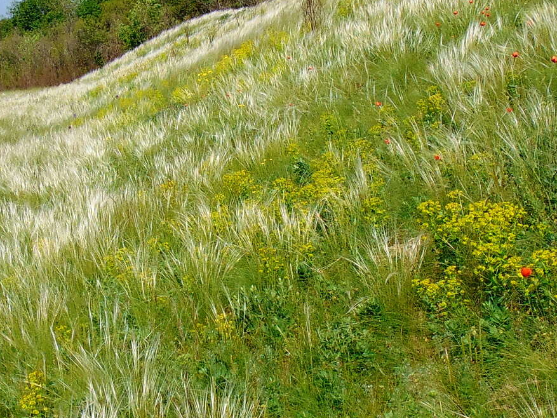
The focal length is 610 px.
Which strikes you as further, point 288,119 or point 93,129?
point 93,129

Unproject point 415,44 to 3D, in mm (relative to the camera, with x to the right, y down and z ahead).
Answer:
(1237, -1531, 5639)

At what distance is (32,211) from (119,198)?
723 millimetres

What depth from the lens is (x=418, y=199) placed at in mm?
3255

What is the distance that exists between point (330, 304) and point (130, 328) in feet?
2.86

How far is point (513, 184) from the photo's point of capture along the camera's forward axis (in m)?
3.11

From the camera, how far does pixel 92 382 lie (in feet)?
7.20

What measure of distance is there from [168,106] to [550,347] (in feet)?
22.8

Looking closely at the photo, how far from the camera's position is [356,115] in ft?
15.8

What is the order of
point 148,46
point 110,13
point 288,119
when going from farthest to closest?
point 110,13 > point 148,46 > point 288,119

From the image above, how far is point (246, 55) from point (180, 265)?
21.5ft

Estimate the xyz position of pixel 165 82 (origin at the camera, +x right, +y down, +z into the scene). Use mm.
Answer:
(-2226, -2464, 11404)

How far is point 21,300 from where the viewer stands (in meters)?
2.94

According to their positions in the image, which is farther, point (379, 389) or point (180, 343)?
point (180, 343)

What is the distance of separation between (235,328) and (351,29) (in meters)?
5.23

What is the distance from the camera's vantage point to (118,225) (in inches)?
153

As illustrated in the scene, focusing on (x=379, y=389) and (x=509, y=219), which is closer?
(x=379, y=389)

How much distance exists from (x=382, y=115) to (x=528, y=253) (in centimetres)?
216

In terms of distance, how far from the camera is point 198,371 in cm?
236

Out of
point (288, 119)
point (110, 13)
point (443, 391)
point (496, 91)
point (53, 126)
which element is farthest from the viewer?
point (110, 13)

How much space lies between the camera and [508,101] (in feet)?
12.7

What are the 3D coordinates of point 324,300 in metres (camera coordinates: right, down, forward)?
(0.19, 0.39, 2.75)

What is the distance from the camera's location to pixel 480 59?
14.5 ft
